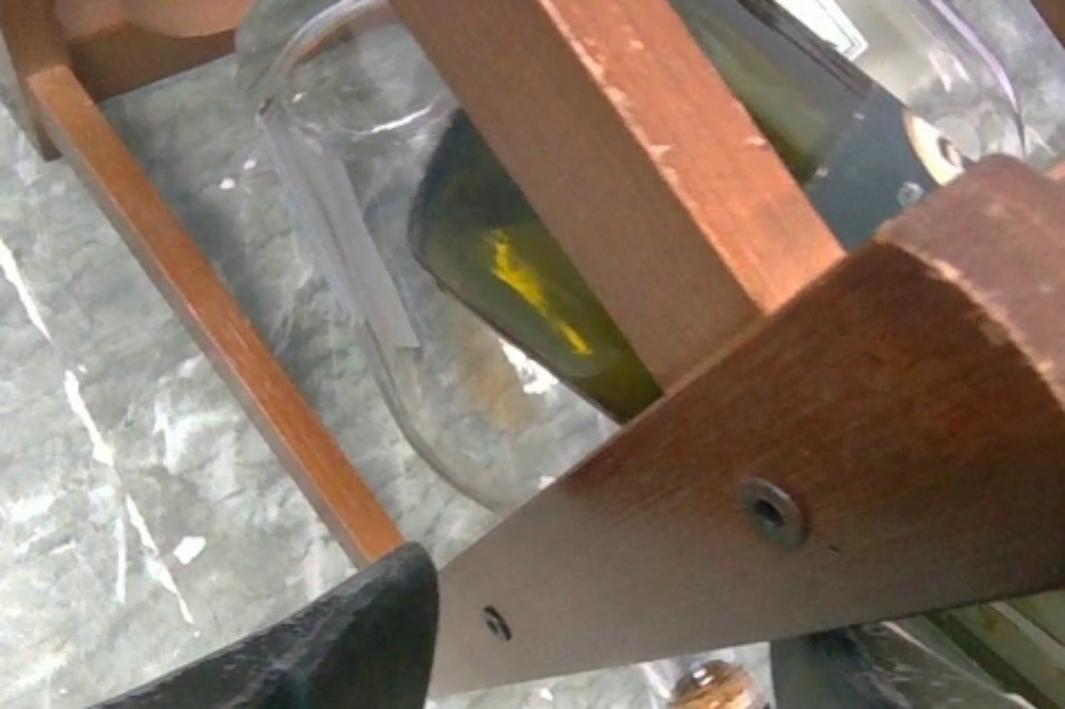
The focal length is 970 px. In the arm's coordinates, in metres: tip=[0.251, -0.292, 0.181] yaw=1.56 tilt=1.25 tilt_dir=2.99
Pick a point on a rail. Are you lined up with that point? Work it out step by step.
Rail: pixel (947, 405)
Going straight down, the gripper lands at: (600, 569)
Error right in the image ~ -0.006 m (measured parallel to the ground, though from here the point appears right of the landing spot)
Error up in the image ~ -0.006 m (measured parallel to the ground, though from here the point appears above the landing spot)
Image right, in the arm's axes = (cos(yaw), sin(yaw)) = (cos(1.56), sin(1.56)) = (0.011, 1.000)
Image up, in the arm's axes = (-sin(yaw), cos(yaw)) = (-1.000, 0.011)
Move = error right * image right + error up * image up = -0.006 * (0.011, 1.000) + (-0.006) * (-1.000, 0.011) = (0.006, -0.006) m
Target = tip + move = (0.251, -0.292) + (0.006, -0.006) = (0.257, -0.298) m
Length of the move = sqrt(0.006**2 + (-0.006)**2) = 0.008 m
Lined up (within 0.02 m)? 0.008 < 0.02, so yes
